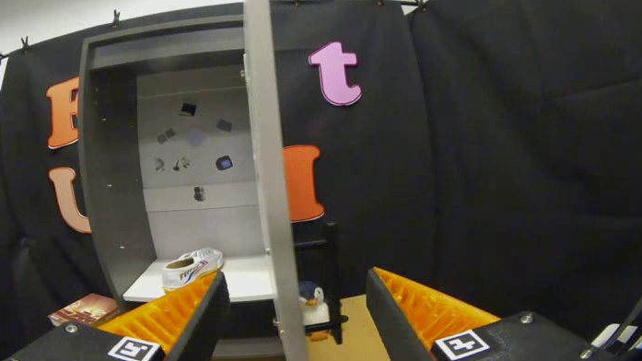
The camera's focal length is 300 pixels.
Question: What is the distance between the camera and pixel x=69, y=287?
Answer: 35.0 in

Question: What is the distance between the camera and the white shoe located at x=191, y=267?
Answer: 23.9 in

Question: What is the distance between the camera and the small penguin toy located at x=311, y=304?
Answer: 30.6 in

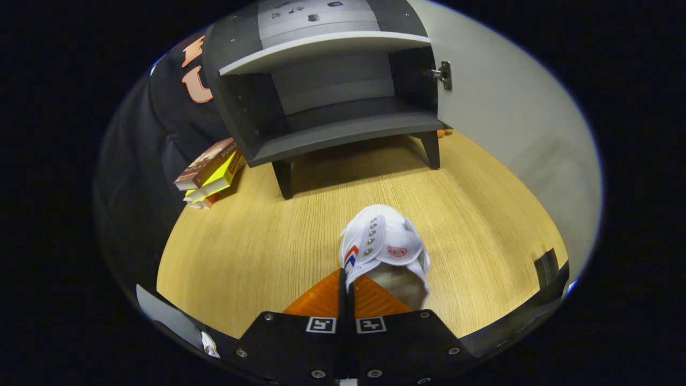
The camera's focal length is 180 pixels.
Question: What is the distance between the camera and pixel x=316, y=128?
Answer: 13.0 in

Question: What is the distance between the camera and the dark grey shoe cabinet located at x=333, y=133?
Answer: 11.5 in

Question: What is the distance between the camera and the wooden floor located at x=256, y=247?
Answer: 11.9 in

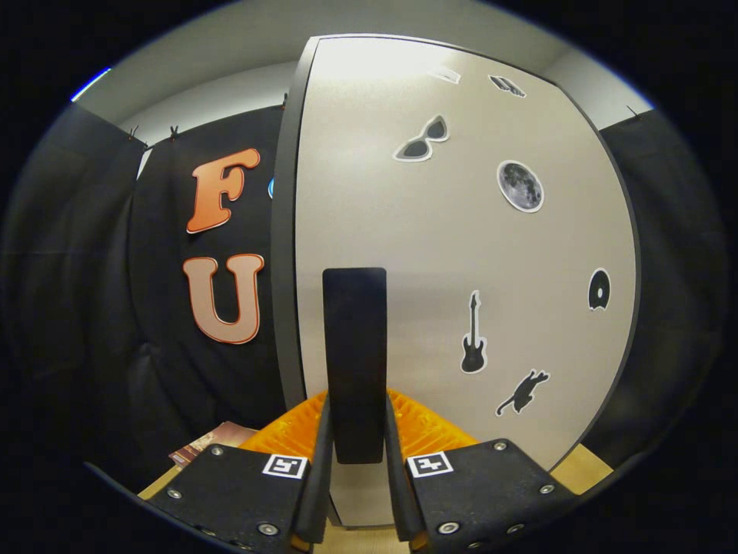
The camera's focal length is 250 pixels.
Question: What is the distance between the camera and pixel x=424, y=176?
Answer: 6.2 in

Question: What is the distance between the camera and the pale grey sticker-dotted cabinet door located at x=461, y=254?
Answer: 6.2 in

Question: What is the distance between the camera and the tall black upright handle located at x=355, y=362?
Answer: 4.8 in

